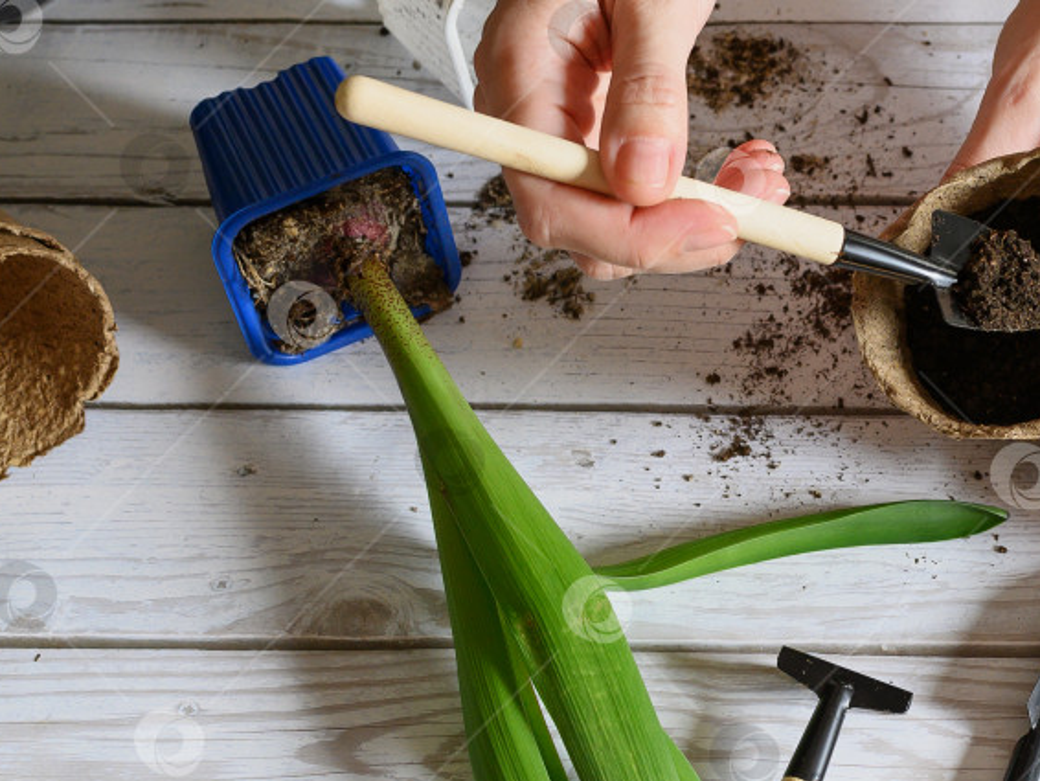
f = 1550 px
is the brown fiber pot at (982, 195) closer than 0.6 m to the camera Yep.
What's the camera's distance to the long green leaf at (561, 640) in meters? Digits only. 0.410
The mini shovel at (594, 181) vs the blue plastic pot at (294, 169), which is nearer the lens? mini shovel
